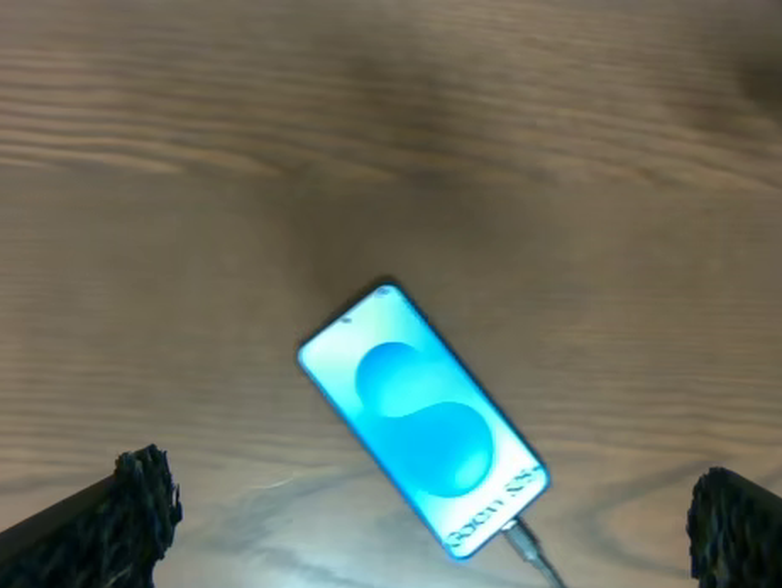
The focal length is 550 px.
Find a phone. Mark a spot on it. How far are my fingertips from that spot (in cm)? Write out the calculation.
Where the fingertips would meet: at (426, 500), depth ≈ 9.5 cm
Phone: at (456, 458), depth ≈ 32.4 cm
Ahead = object depth - fingertip depth = 32.4 - 9.5 = 22.9 cm
Right of the fingertips ≈ 1.5 cm
Down from the fingertips ≈ 5.6 cm
Distance = √(ahead² + right² + down²) = √(22.9² + 1.5² + 5.6²) = 23.6 cm
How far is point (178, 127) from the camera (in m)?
0.348
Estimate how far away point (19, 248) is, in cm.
32.6
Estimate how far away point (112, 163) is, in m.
0.340
